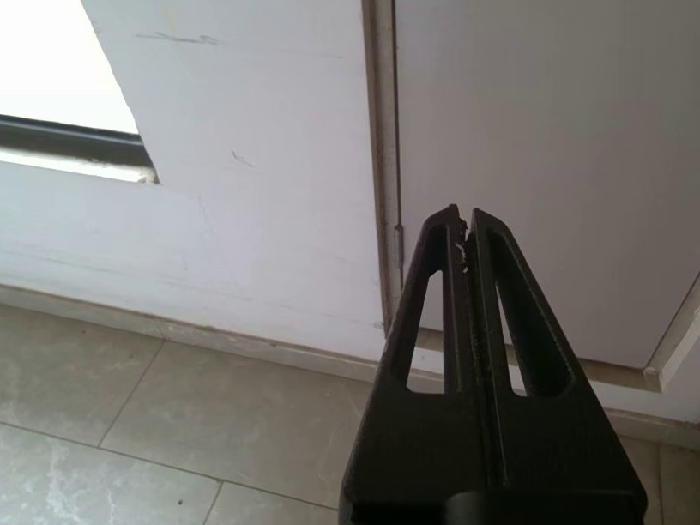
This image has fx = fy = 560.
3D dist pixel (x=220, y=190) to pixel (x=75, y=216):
0.37 m.
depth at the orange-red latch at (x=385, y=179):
Not in view.
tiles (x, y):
(x=80, y=433)
